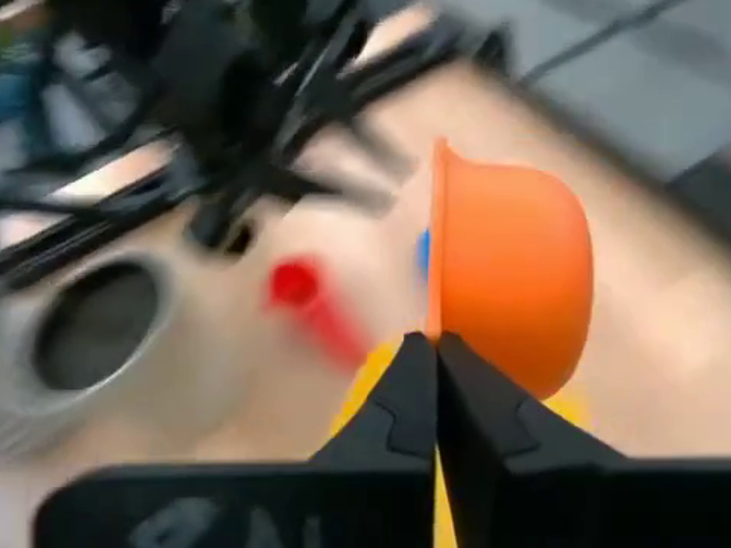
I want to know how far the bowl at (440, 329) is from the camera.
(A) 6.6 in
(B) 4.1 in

(B)

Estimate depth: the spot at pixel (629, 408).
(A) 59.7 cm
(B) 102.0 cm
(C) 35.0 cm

(C)

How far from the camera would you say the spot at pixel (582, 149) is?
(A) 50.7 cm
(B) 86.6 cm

(A)

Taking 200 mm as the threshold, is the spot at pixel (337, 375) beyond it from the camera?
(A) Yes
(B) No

(A)

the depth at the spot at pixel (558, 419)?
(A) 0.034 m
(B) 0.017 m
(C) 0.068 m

(C)

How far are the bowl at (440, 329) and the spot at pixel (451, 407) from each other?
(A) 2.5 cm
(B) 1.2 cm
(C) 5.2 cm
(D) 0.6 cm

(A)

